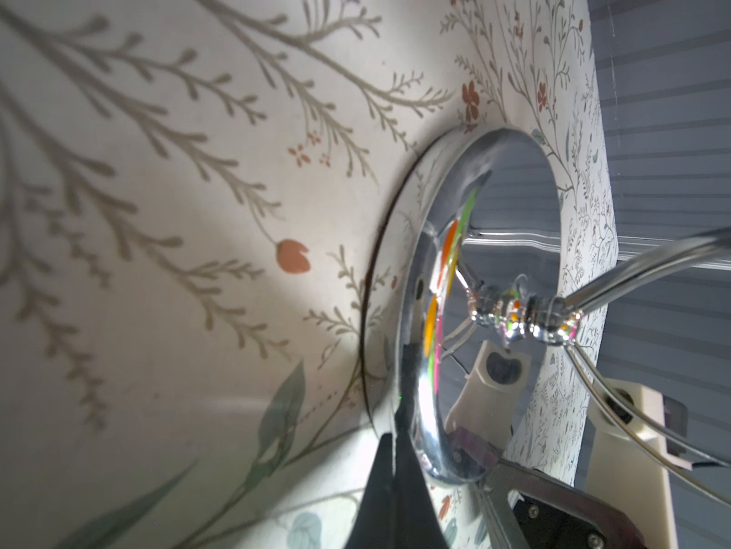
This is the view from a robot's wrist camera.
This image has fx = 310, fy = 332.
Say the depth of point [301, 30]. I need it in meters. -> About 0.070 meters.
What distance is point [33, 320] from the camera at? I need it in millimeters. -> Roughly 49 millimeters.
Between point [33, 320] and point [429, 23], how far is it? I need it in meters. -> I'd say 0.118 meters.
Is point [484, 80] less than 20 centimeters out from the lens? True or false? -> true
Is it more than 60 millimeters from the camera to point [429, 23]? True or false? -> true
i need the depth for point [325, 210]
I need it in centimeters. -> The depth is 8.1 centimeters.
